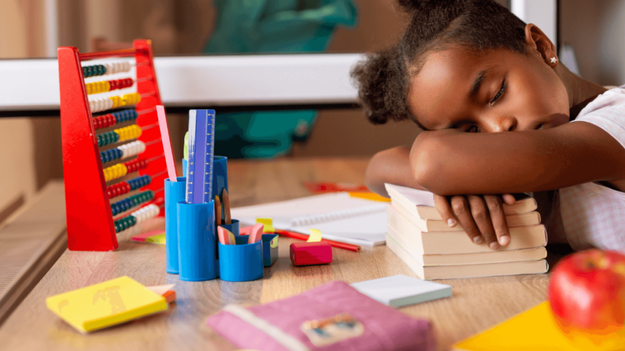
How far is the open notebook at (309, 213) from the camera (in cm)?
98.7
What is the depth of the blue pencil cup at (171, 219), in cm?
71.1
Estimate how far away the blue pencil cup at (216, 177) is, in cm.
72.1
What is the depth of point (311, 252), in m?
0.753
